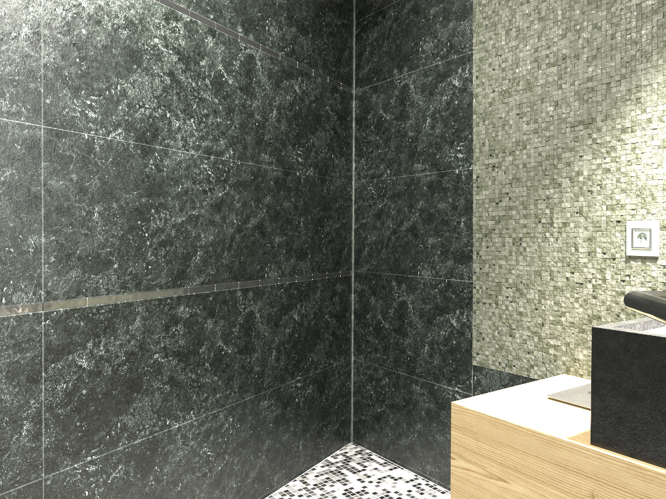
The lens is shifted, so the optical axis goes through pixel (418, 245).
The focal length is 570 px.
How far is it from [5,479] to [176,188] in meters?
1.11

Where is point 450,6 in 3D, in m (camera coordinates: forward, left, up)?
(2.86, -0.16, 1.20)

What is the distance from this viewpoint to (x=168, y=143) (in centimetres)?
221

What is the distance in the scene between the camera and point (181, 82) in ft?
7.44

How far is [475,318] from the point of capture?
2.73 meters

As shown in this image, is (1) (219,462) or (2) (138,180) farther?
(1) (219,462)

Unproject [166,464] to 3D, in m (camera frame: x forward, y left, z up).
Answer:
(2.22, 0.99, -0.86)

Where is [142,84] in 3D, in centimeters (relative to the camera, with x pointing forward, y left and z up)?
(209, 102, 59)

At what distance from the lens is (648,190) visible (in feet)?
6.77

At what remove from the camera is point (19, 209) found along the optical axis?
1701mm

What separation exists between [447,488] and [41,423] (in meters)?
1.86

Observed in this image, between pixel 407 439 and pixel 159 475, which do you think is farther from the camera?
pixel 407 439

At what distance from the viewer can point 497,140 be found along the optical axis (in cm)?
262

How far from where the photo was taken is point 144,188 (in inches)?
83.1

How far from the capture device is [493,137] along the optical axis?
2.64 m

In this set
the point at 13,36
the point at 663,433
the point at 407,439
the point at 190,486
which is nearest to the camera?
the point at 663,433

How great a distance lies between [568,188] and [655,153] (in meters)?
0.39

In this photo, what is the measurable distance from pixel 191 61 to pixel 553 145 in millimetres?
1527

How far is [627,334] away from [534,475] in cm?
53

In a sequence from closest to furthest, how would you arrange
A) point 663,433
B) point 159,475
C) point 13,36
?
1. point 663,433
2. point 13,36
3. point 159,475

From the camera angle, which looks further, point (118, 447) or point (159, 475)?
point (159, 475)

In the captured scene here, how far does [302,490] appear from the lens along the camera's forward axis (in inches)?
113

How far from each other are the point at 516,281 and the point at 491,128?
725mm
